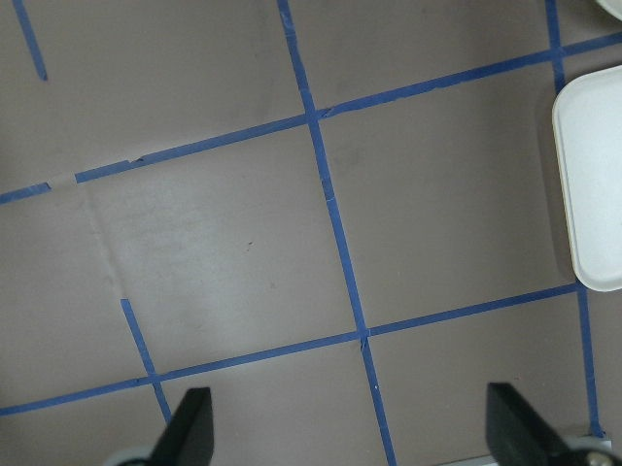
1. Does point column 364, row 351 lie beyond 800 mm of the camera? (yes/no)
No
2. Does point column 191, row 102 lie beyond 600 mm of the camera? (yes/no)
No
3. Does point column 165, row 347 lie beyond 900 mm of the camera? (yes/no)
No
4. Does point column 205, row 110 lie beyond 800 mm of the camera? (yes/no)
No
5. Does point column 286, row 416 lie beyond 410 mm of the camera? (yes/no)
Yes
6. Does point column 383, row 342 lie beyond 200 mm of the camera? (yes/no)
Yes
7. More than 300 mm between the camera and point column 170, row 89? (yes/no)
Yes
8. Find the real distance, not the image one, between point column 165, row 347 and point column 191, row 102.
270 mm
